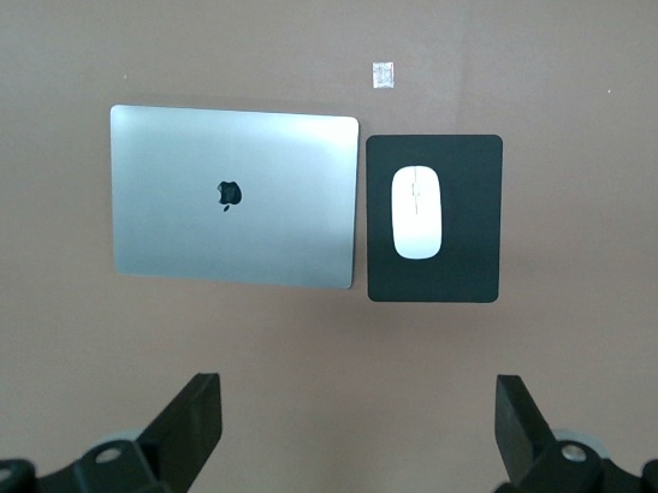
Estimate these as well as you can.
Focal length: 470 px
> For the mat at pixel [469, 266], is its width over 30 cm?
No
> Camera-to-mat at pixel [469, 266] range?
Approximately 57.7 cm
